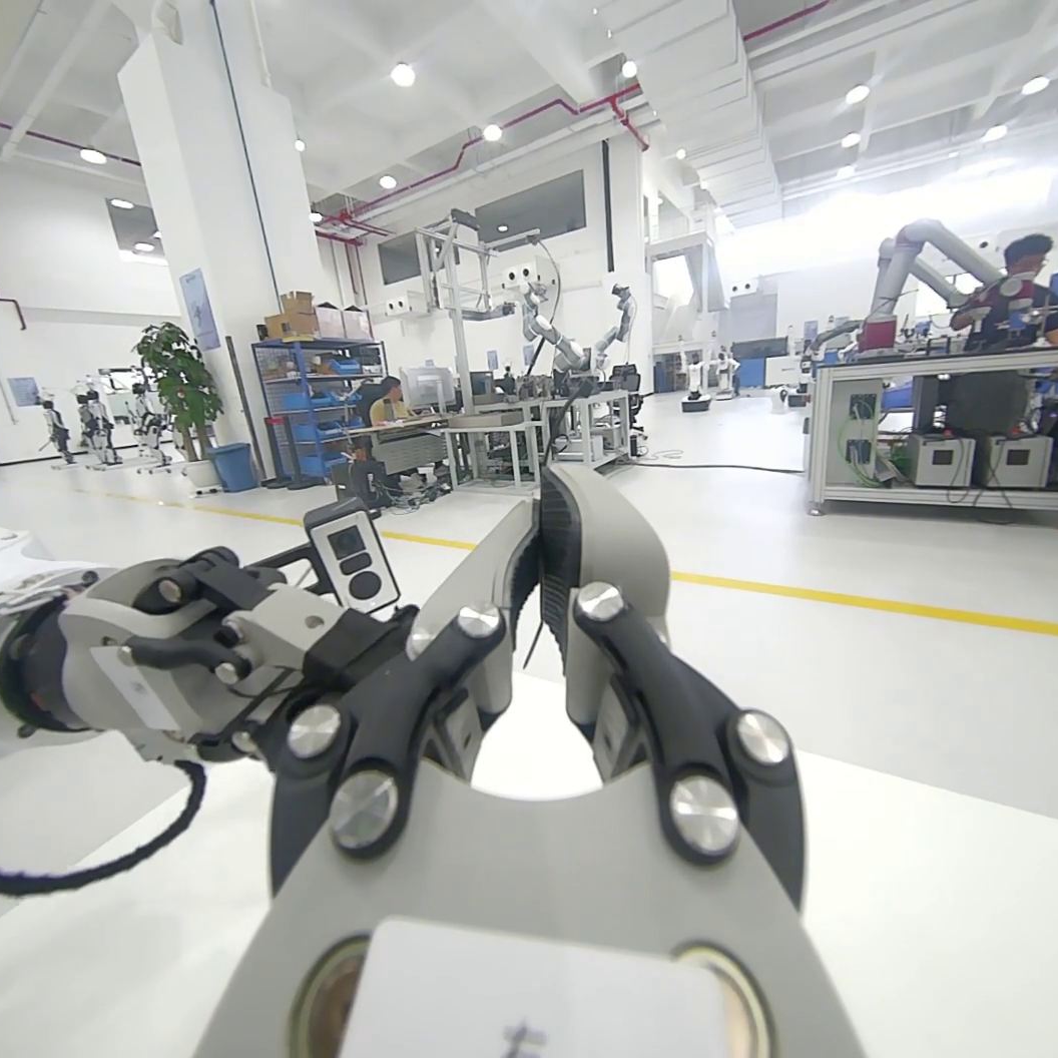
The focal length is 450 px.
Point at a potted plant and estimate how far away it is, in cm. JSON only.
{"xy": [167, 354], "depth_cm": 409.1}
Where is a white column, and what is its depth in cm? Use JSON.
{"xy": [221, 166], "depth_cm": 377.3}
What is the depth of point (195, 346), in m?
4.21
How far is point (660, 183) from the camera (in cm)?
624.9
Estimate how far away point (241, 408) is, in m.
4.15
